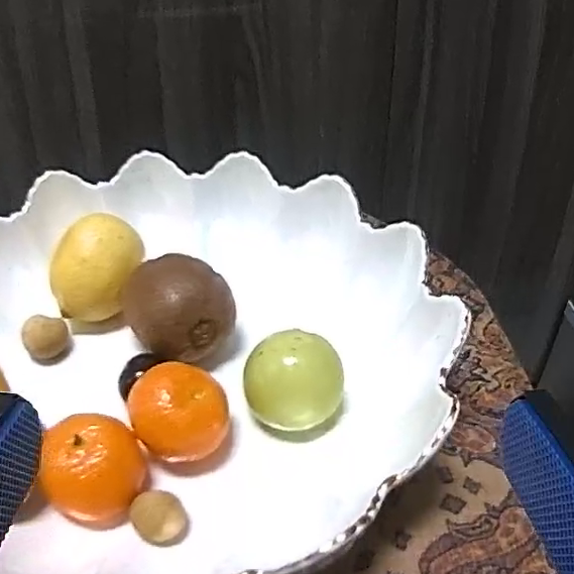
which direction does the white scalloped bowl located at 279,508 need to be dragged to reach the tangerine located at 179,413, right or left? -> left
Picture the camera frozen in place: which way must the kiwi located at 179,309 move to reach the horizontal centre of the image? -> right
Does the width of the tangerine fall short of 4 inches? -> yep
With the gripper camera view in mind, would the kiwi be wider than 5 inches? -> nope
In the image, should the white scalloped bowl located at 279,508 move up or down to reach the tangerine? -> up
